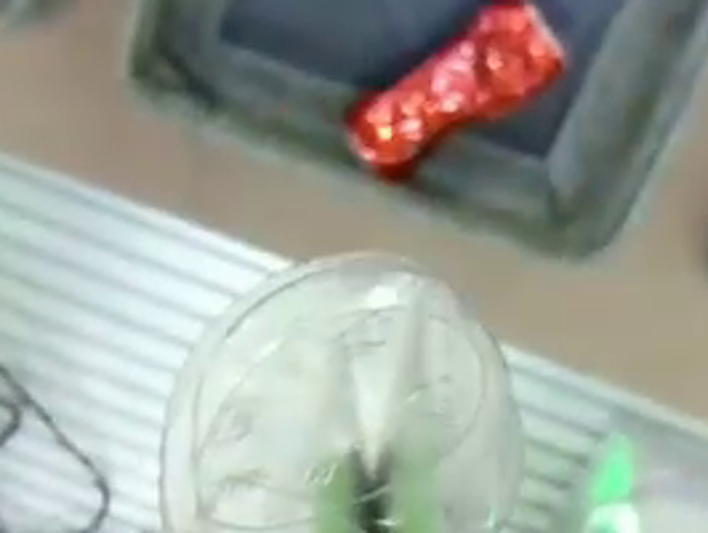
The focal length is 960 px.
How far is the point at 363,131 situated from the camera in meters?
0.518

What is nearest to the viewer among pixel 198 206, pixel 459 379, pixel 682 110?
pixel 459 379

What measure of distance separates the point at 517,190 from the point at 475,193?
0.026 meters

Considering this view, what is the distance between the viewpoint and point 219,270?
777 millimetres

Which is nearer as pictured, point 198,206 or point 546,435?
point 198,206

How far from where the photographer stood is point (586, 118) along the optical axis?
1.810 ft

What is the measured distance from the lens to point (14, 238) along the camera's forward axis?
77.1cm

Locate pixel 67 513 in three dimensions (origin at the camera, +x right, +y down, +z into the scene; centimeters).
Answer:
(-27.3, 23.5, 88.4)

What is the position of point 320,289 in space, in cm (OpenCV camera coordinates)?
(-0.4, 0.3, 11.7)

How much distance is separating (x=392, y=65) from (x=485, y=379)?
0.459 m

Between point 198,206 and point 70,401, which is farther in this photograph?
point 70,401

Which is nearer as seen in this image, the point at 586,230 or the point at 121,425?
the point at 586,230

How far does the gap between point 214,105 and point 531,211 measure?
195 millimetres

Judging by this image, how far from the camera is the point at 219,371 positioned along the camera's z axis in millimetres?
114

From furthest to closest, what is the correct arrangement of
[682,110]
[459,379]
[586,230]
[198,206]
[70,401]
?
[70,401]
[198,206]
[586,230]
[682,110]
[459,379]

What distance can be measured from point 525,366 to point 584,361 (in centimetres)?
16.9

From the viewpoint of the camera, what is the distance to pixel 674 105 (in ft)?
1.607

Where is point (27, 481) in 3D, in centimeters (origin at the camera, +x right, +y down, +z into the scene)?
(-30.7, 20.2, 87.0)

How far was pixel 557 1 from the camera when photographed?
1.738 ft

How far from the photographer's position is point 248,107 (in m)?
0.554

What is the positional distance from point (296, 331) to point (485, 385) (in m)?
0.023

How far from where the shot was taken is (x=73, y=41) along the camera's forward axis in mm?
560
